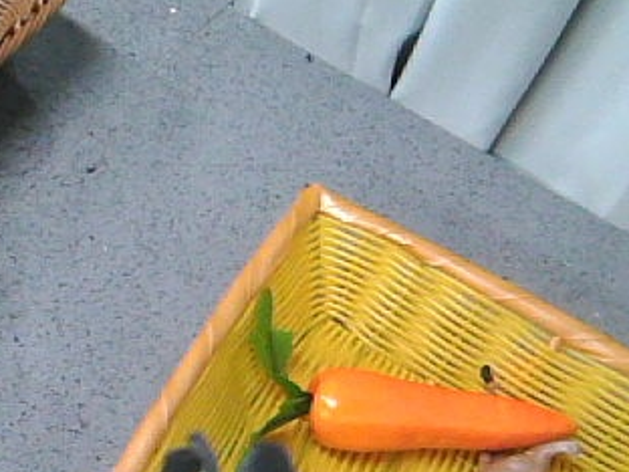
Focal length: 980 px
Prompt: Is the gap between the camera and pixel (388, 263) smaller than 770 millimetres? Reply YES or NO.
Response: YES.

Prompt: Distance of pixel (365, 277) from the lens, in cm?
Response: 53.8 centimetres.

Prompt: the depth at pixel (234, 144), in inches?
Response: 24.8 inches.

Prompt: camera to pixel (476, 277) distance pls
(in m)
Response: 0.520 metres.

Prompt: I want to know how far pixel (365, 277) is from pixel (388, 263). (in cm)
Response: 1.6 centimetres.

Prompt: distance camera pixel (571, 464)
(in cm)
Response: 53.5 centimetres.

